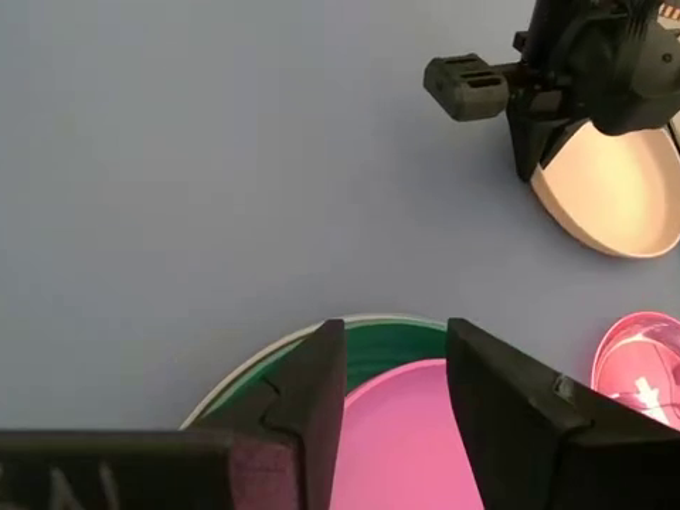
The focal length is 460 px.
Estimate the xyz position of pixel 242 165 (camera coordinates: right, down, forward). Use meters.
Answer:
(-0.060, -0.056, 0.285)

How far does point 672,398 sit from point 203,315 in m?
0.345

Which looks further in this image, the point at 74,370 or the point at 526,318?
the point at 526,318

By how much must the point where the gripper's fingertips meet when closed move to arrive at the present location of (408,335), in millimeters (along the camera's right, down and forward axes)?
(27, 28, 157)

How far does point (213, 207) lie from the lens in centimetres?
26.9

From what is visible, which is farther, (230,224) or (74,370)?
(230,224)

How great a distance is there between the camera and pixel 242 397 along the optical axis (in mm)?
67

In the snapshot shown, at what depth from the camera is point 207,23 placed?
30.9cm

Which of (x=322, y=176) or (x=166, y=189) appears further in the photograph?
(x=322, y=176)

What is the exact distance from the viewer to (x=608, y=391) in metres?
0.321

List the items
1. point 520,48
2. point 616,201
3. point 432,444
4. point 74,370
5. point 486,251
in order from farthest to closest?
1. point 616,201
2. point 486,251
3. point 520,48
4. point 432,444
5. point 74,370

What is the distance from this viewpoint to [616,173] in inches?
15.99

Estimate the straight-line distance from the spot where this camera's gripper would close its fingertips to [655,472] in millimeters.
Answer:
69

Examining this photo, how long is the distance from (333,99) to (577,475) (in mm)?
305

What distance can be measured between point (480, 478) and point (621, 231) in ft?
1.217

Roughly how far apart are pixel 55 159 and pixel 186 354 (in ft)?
0.416

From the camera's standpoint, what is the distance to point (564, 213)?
0.350 metres

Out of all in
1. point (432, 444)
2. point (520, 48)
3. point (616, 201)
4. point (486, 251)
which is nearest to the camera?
point (432, 444)

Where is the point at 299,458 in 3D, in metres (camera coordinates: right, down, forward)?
(-0.005, 0.025, 0.057)

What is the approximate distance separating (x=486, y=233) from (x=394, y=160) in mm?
86

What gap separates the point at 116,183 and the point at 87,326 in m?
0.080

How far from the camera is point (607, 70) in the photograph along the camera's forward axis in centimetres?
25.0

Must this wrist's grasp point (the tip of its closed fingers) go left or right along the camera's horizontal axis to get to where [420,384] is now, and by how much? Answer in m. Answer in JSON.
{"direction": "right", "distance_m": 0.029}

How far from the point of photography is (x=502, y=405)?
0.074m

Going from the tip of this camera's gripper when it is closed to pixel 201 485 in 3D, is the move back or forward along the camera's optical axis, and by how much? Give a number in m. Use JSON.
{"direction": "back", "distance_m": 0.073}

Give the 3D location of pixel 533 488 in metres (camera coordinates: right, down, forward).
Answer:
(0.028, 0.034, 0.065)

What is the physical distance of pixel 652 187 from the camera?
1.352 feet
